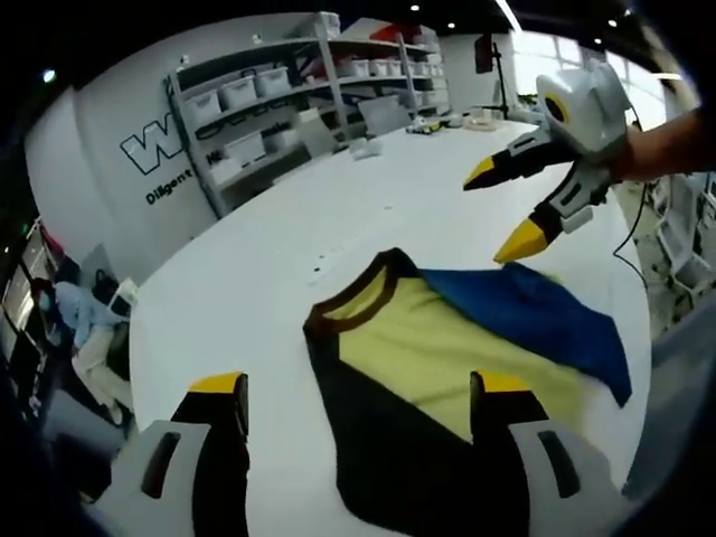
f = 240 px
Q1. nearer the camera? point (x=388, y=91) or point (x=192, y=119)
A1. point (x=192, y=119)

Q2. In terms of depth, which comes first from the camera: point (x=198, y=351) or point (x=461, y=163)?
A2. point (x=198, y=351)

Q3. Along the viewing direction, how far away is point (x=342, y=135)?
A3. ~226.1 cm

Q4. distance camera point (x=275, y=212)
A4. ~66.1 cm

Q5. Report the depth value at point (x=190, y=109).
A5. ~114.7 cm

